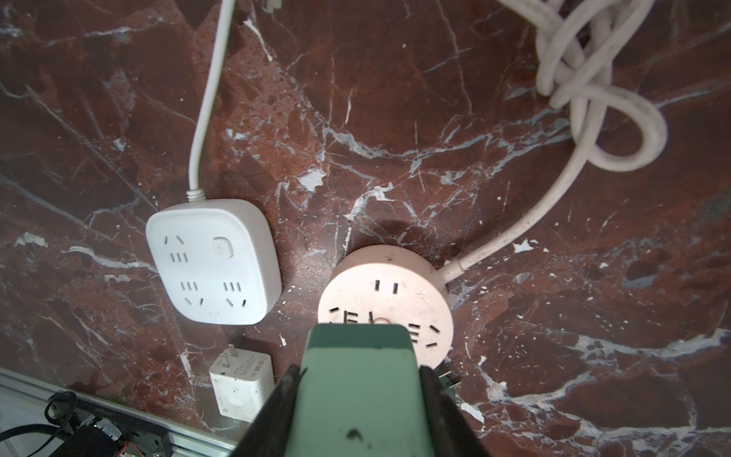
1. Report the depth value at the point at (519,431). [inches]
Its depth is about 9.2in.
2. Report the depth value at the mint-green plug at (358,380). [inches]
Its depth is about 3.2in.
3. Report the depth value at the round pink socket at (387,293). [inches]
Its depth is about 7.1in.
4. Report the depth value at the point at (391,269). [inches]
Its depth is about 6.8in.
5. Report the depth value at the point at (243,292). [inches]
Its depth is about 8.1in.
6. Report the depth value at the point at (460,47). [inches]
Its depth is about 5.9in.
